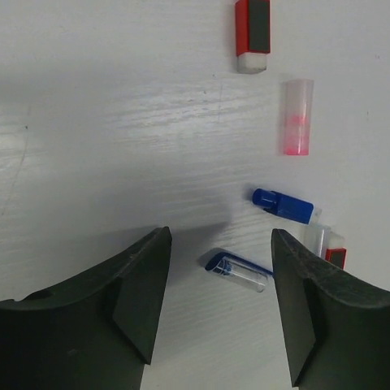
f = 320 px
[request] 4.1 centimeters forward along the gripper axis — would that still leave it short of the short solid blue plastic cap near (281,206)? (Y/N)
[reply] N
[request] Looking at the gripper, is the short solid blue plastic cap near (281,206) off to its left or its right?
[reply] Right
[request] Looking at the image, how far left or right of the fingertips is the translucent pink-tinted cap near (296,116)? (in cm) Roughly is fine.
[reply] Right 4 centimeters
